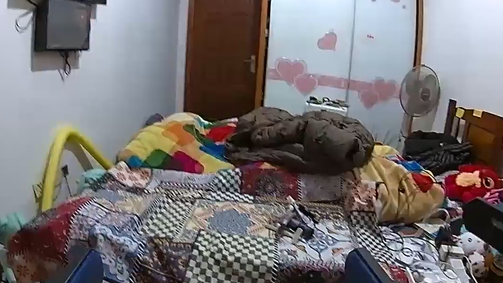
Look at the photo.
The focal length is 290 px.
Question: Judging by the image, how wide do you think the brown jacket near (313, 142) is? No need to be exact. Tell me briefly.
Answer: About 21 cm, judging by the image.

Question: The brown jacket near (313, 142) and the patchwork cover near (200, 274): which is further from the camera? Answer in a sentence.
Answer: I think the brown jacket.

